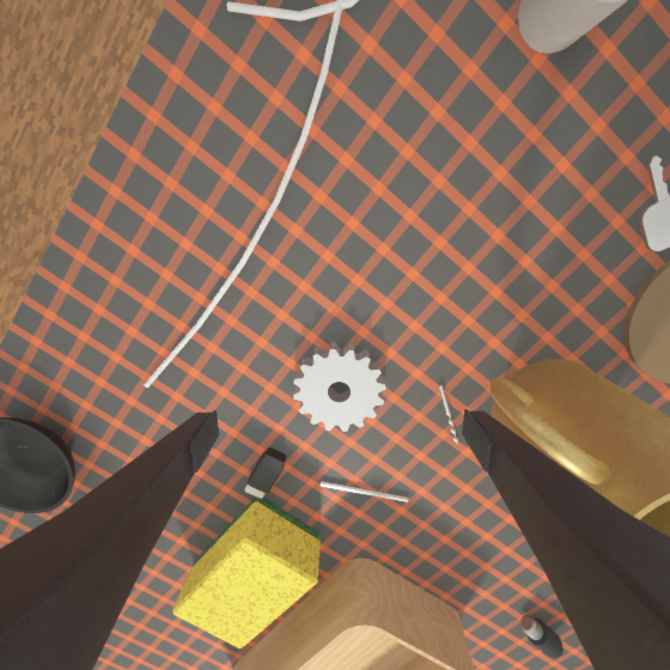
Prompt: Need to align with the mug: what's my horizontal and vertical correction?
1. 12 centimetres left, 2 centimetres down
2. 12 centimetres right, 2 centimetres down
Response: 2

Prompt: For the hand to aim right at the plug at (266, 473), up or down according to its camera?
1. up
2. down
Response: 2

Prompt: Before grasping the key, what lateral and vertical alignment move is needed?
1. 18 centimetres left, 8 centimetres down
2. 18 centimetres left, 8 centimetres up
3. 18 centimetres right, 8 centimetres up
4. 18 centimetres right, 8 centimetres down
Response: 3

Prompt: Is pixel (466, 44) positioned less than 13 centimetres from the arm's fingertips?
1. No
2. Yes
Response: 1

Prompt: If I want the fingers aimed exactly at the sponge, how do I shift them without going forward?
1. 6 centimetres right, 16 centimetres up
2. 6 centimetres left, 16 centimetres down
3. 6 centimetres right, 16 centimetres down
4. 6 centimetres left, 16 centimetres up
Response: 2

